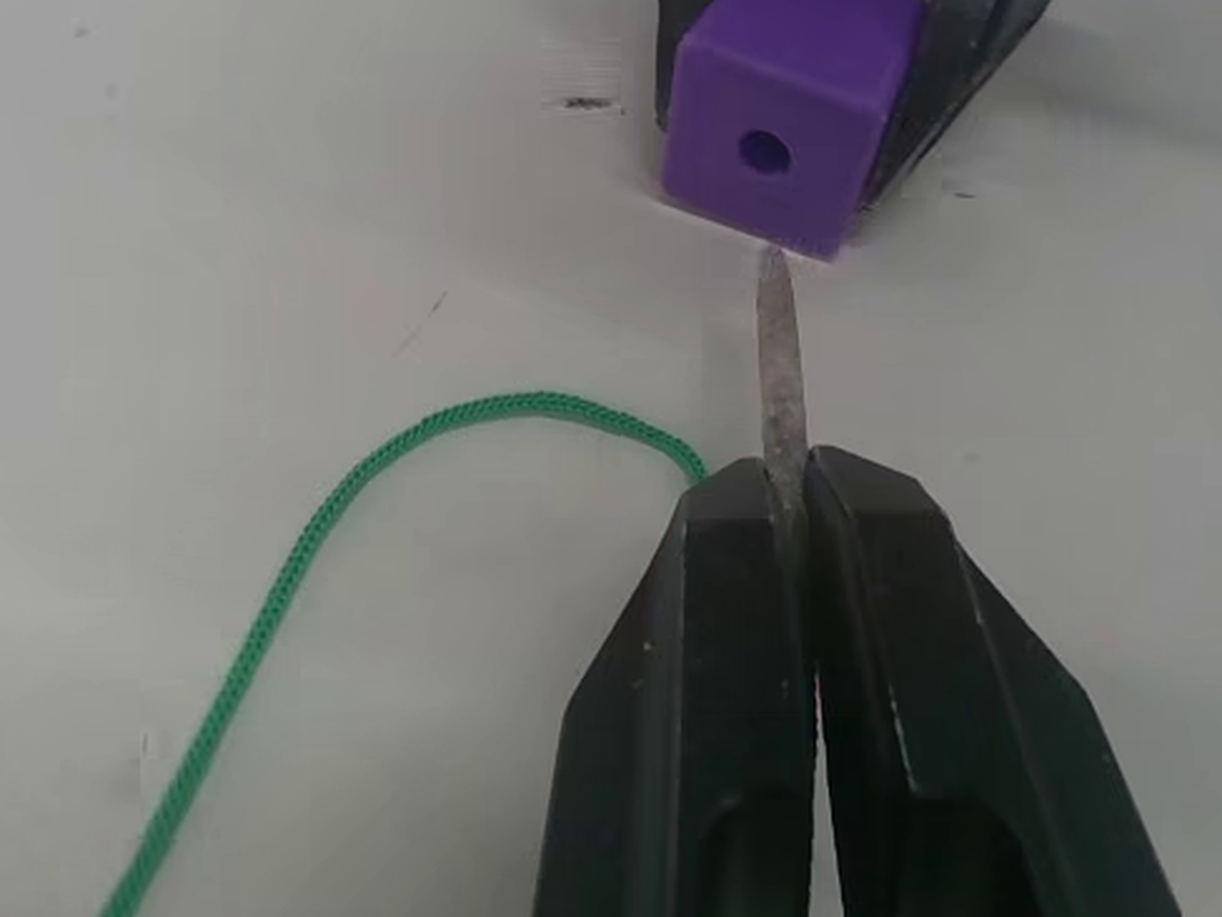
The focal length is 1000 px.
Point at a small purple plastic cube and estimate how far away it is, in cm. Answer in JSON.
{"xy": [795, 96], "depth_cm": 14.3}
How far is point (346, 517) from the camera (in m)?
0.126
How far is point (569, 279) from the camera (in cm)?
15.0
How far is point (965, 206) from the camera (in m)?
0.167
